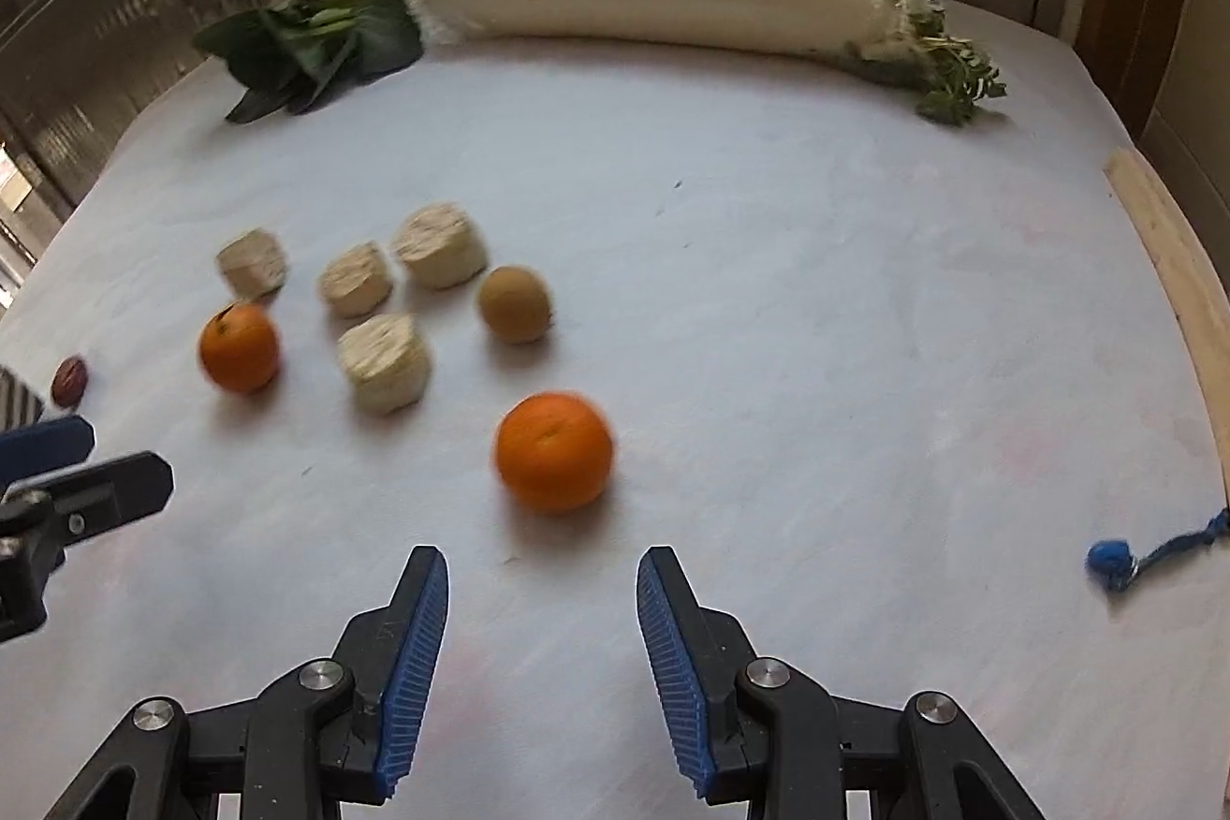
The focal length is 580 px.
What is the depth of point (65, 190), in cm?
83.0
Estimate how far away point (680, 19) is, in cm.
24.9
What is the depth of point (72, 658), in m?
0.160
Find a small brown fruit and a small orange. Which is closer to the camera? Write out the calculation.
Small brown fruit: at (515, 305), depth ≈ 17.5 cm
Small orange: at (556, 448), depth ≈ 14.1 cm
Depths: 14.1 < 17.5
Answer: small orange
